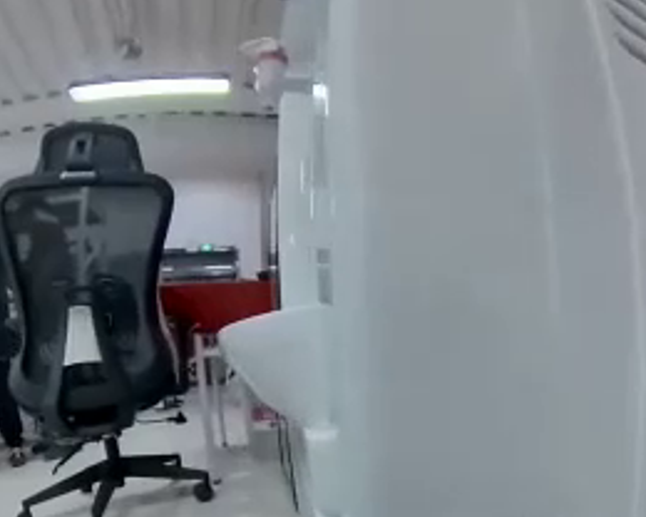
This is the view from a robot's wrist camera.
Operator: Pixel (167, 493) closer than 220cm to the lens?
Robot: Yes.
Operator: Could you estimate how far pixel (132, 408) is from the camera in cm? No need to be exact.
Robot: Approx. 102cm.
Operator: Estimate depth: pixel (110, 393). [cm] No need to be exact.
Robot: Approx. 100cm.
Operator: What's the as-the-crow-flies distance from pixel (219, 304) to pixel (197, 503) in cm? No need to be exact.
Robot: Approx. 70cm.
